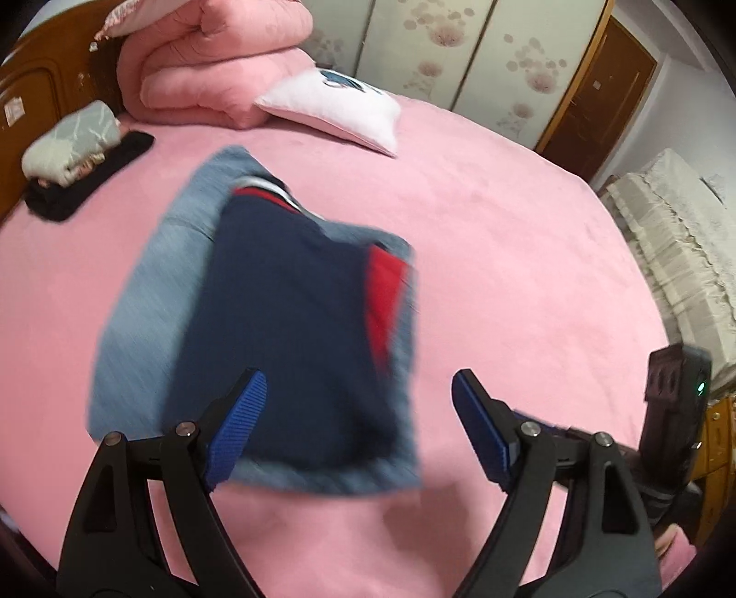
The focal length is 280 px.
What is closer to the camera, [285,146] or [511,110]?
[285,146]

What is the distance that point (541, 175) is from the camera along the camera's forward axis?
1.165 m

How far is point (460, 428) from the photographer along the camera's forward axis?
374mm

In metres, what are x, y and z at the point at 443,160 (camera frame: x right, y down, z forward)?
(0.276, -0.474, 0.881)

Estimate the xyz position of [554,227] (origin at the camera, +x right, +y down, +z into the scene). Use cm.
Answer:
(69.1, -24.8, 83.4)

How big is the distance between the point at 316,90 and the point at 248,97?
0.221 m

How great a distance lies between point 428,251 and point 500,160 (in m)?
0.877

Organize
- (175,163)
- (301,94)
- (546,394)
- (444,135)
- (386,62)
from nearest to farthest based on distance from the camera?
(546,394) < (175,163) < (301,94) < (444,135) < (386,62)

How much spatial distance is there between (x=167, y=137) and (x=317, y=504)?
1054mm

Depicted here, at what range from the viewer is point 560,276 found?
0.667m

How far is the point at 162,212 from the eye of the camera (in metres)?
0.474

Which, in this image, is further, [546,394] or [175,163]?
[175,163]

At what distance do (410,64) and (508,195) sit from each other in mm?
1829

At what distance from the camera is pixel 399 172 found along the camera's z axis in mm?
746

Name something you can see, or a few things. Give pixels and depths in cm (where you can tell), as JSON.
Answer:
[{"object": "wooden headboard", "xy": [32, 92]}, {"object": "white pillow", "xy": [335, 106], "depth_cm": 74.9}, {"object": "cream-covered bench", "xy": [676, 257]}, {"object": "folded pink quilt", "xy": [207, 69]}, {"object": "pink bed", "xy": [506, 257], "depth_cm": 63.8}]

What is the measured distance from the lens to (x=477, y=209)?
733 millimetres

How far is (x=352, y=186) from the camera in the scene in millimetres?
650

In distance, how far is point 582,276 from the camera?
2.316ft
